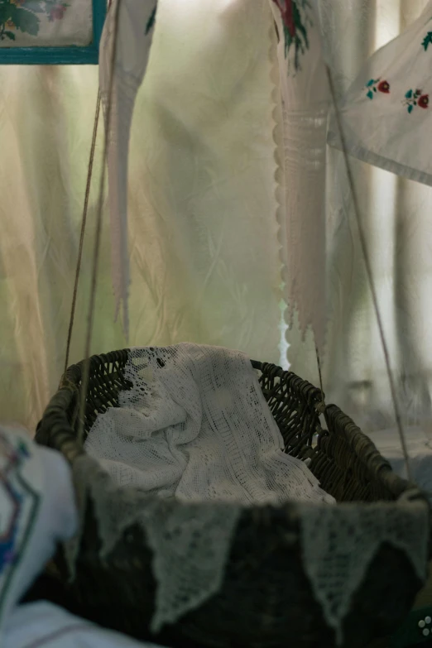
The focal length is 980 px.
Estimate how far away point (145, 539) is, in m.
1.518
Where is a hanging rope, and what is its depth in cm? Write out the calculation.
Pixel: (369, 276)
Endpoints: (326, 64), (409, 478)
Size in pixels = √((409 − 326)² + (478 − 64)²) = 422 px
Real size ≈ 85.0 cm
Distance from the camera = focal length × real size / size in pixels = 980 × 85.0 / 422 = 197.4 cm
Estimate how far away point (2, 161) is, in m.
2.538
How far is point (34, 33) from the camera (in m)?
2.461
